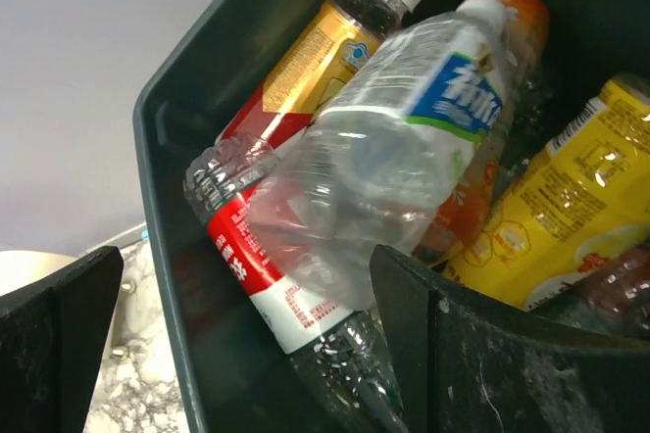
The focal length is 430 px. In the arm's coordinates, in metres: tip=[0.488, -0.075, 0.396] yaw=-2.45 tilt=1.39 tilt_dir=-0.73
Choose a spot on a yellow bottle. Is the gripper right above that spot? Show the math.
Yellow bottle: at (590, 200)
Going straight down, the gripper lands at: (338, 286)
Offset right in the picture ~ 0.100 m
Offset up in the picture ~ 0.041 m
Picture right, in the arm's axes = (cos(yaw), sin(yaw)) = (cos(-2.45), sin(-2.45)) = (-0.770, -0.638)
Picture up, in the arm's axes = (-sin(yaw), cos(yaw)) = (0.638, -0.770)
Move = offset right * picture right + offset up * picture up = 0.100 * (-0.770, -0.638) + 0.041 * (0.638, -0.770) = (-0.051, -0.095) m
Goal = tip + move = (0.488, -0.075) + (-0.051, -0.095) = (0.437, -0.170) m
Distance to move = sqrt((-0.051)**2 + (-0.095)**2) = 0.108 m
Lined up (within 0.02 m)? 0.108 >= 0.02, so no
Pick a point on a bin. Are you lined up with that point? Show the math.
Bin: at (610, 2)
Going straight down, the gripper lands at: (338, 286)
Offset right in the picture ~ 0.136 m
Offset up in the picture ~ 0.129 m
Picture right, in the arm's axes = (cos(yaw), sin(yaw)) = (cos(-2.45), sin(-2.45)) = (-0.770, -0.638)
Picture up, in the arm's axes = (-sin(yaw), cos(yaw)) = (0.638, -0.770)
Move = offset right * picture right + offset up * picture up = 0.136 * (-0.770, -0.638) + 0.129 * (0.638, -0.770) = (-0.022, -0.186) m
Goal = tip + move = (0.488, -0.075) + (-0.022, -0.186) = (0.466, -0.261) m
Distance to move = sqrt((-0.022)**2 + (-0.186)**2) = 0.187 m
Lined up (within 0.02 m)? 0.187 >= 0.02, so no
